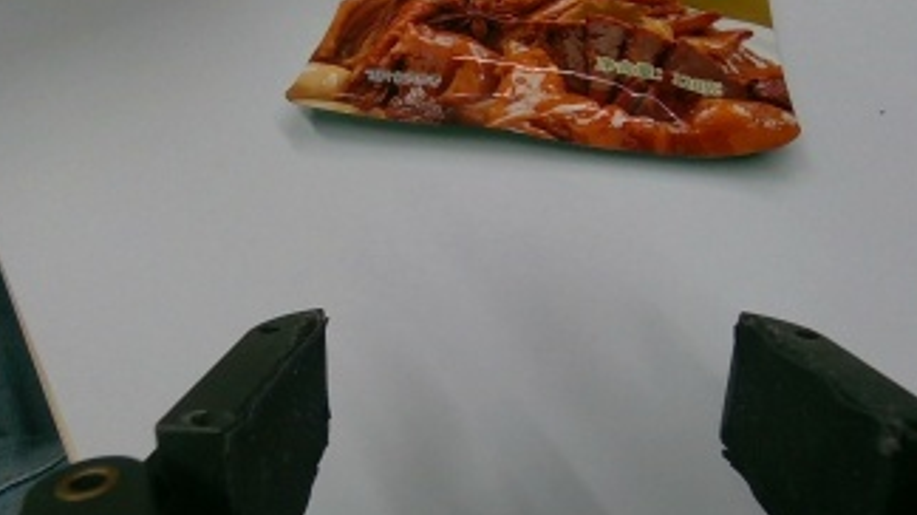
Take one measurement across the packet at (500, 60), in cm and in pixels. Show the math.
Actual size ≈ 16.2 cm
Edge pixels: (309, 60), (776, 60)
Size in the image = 776 - 309 = 467 px
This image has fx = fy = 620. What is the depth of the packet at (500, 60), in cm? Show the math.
Distance = focal length · actual size / size in the image = 620 · 16.2 / 467 = 21.5 cm
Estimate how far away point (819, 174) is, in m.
0.188
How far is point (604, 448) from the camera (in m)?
0.145
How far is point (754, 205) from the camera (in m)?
0.183
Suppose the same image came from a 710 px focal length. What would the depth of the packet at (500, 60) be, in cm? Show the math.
Distance = focal length · actual size / size in the image = 710 · 16.2 / 467 = 24.6 cm
